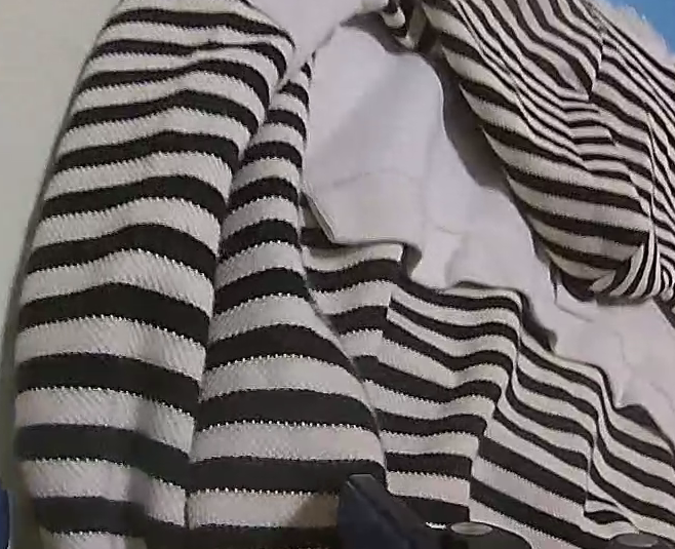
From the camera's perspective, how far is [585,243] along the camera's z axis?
1.168 ft

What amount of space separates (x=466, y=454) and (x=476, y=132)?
160mm

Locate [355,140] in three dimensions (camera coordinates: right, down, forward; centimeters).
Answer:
(0.8, -5.1, 29.2)

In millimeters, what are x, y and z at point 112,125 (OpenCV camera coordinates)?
(-64, -44, 213)

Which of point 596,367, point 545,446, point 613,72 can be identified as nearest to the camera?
point 545,446

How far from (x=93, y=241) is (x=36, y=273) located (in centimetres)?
1.8

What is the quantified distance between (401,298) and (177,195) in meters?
0.106

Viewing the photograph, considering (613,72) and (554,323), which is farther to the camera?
(613,72)

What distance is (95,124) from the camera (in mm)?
214

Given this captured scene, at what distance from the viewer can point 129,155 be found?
0.673 feet

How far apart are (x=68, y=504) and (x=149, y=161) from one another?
94mm

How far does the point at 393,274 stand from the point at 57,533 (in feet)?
0.480

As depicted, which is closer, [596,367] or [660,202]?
[596,367]

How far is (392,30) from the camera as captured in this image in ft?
1.110

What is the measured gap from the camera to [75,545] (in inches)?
6.28

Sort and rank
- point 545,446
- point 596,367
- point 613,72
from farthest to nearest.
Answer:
1. point 613,72
2. point 596,367
3. point 545,446

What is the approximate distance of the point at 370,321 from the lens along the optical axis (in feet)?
0.825

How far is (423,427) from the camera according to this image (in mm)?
255

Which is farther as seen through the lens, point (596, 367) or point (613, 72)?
point (613, 72)

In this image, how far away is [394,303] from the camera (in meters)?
0.269

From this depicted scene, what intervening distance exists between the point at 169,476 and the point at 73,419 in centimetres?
2.6

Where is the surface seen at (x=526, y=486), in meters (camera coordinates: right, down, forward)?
(0.075, 0.080, 0.284)

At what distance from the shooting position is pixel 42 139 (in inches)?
8.61
